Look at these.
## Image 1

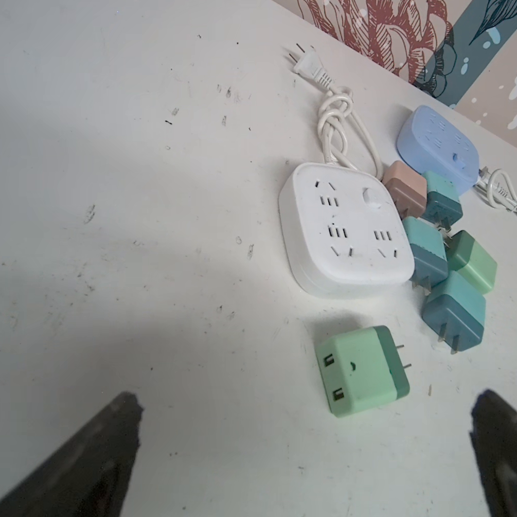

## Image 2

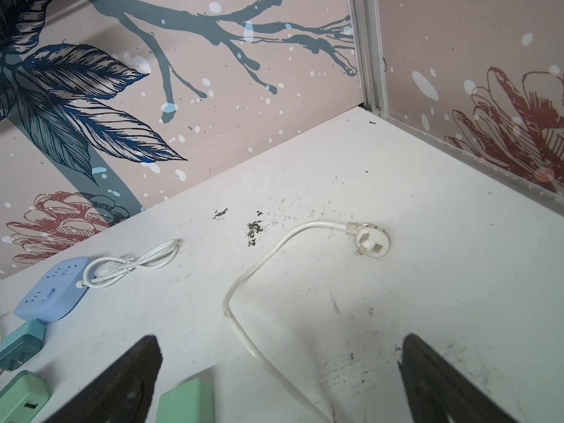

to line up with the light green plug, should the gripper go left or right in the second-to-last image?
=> right
